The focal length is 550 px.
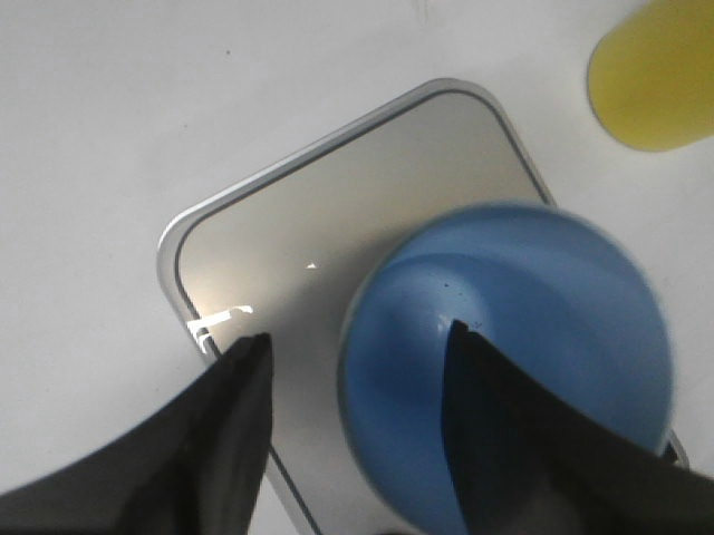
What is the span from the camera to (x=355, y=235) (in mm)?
195

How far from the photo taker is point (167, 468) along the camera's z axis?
67mm

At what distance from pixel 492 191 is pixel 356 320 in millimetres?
73

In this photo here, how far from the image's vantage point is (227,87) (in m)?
0.227

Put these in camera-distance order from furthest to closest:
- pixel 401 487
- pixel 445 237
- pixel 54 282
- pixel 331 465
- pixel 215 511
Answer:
pixel 54 282 > pixel 331 465 > pixel 445 237 > pixel 401 487 > pixel 215 511

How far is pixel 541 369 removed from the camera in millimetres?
162

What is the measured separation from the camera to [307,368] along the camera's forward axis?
0.631 feet

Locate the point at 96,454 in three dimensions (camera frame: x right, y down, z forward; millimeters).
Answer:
(-34, 28, 72)

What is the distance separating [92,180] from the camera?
0.716ft

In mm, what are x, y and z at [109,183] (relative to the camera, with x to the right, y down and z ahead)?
(-99, -24, 219)

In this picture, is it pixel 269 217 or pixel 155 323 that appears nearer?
pixel 269 217

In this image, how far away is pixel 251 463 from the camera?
10.2 cm

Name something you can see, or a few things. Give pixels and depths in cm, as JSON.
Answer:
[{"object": "scale", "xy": [336, 213], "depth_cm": 19.7}]

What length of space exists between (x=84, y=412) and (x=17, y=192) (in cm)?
8.9

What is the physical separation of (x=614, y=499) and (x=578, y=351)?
91 mm

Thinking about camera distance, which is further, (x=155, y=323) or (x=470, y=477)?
(x=155, y=323)

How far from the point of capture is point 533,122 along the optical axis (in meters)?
0.244
